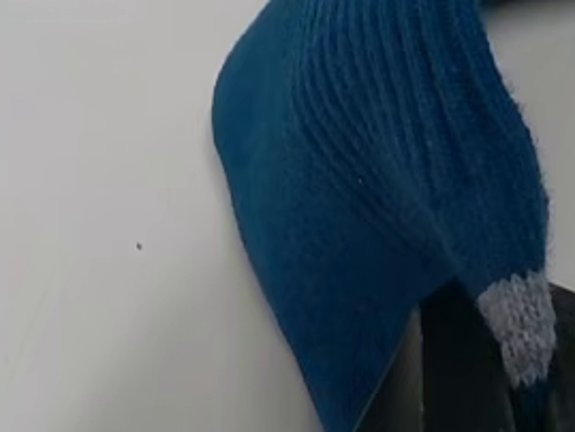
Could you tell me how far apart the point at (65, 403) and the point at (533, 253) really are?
approximately 84 mm
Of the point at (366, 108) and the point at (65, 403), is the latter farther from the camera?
yes
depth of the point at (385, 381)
approximately 71 mm
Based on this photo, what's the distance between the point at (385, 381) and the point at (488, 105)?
approximately 26 mm
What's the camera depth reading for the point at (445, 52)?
approximately 79 mm
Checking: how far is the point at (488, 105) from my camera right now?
approximately 74 mm
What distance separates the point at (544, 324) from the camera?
approximately 70 mm
